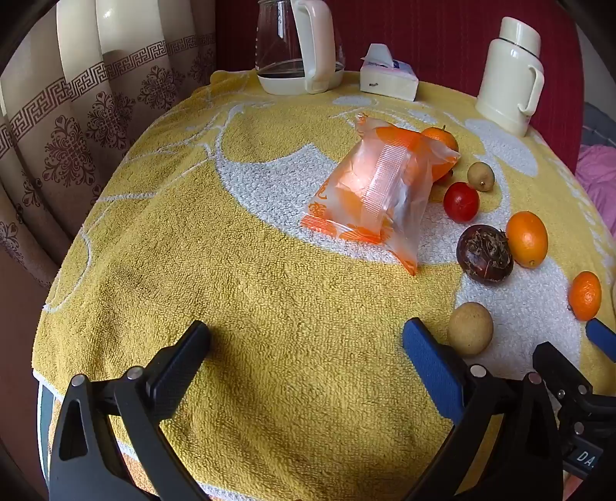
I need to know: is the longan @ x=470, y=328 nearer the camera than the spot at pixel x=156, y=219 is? yep
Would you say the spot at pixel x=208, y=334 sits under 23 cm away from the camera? yep
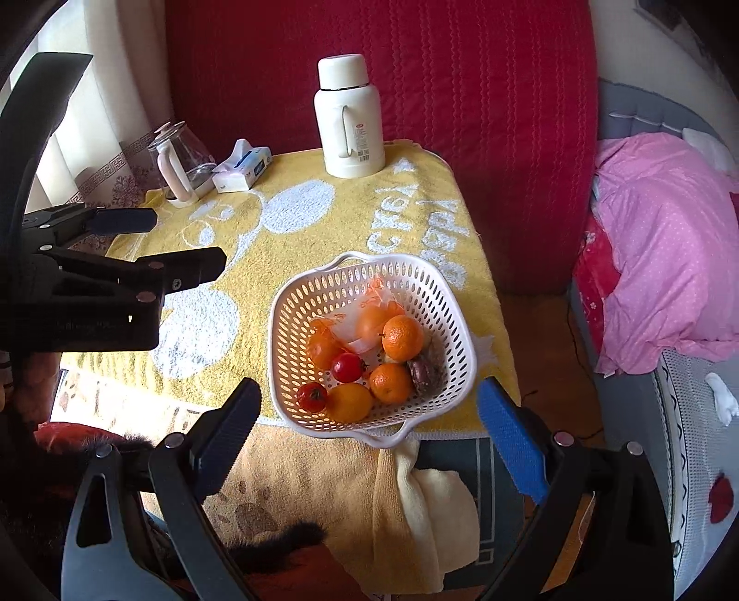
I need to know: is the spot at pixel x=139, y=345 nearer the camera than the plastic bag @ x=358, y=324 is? yep
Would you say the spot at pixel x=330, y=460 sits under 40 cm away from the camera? yep
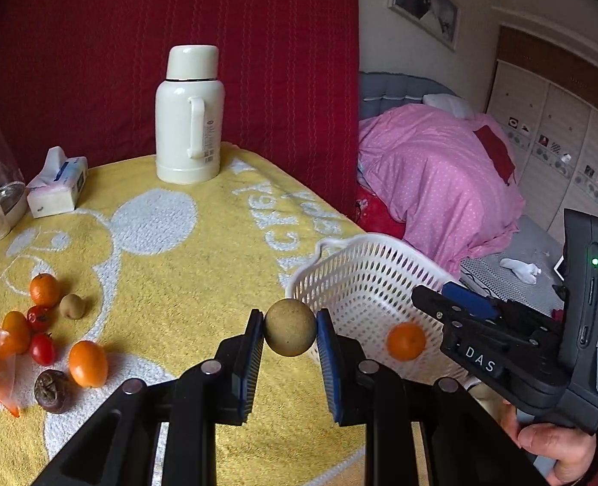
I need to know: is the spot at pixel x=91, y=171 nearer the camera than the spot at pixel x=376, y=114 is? yep
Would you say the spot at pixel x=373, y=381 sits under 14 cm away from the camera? yep
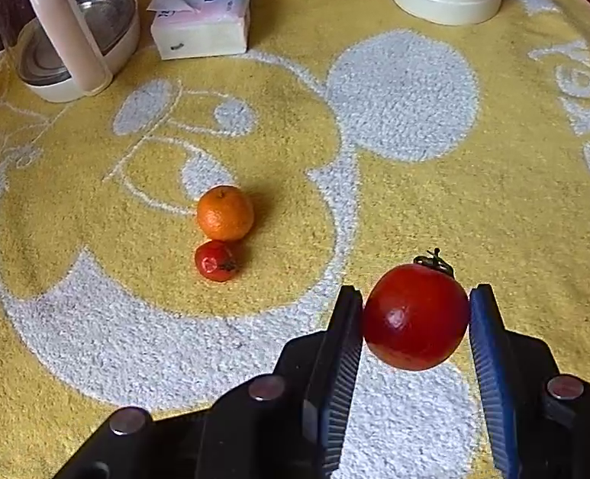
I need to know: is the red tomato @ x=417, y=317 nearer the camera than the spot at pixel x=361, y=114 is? yep
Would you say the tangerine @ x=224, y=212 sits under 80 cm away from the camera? yep
